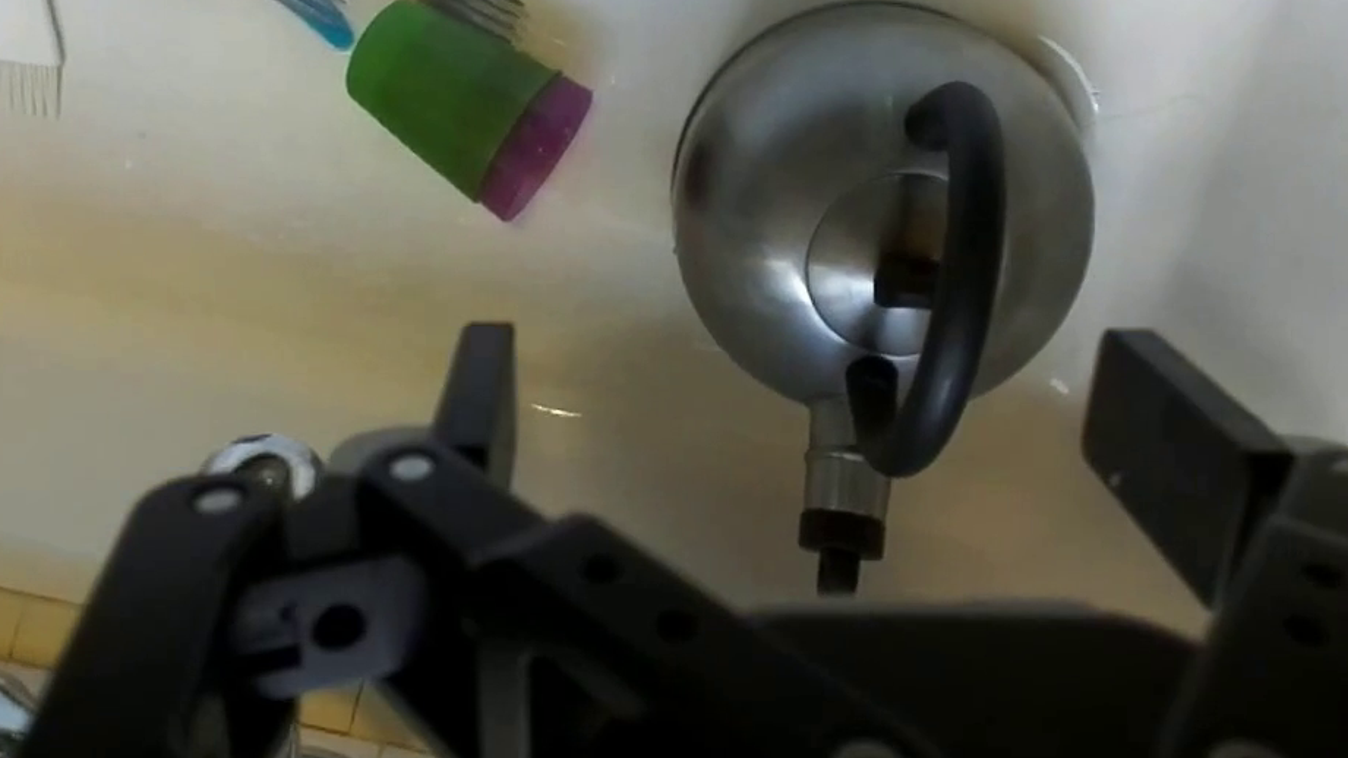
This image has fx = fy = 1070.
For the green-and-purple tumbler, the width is 6.7 cm.
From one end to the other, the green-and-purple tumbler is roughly 11.6 cm.
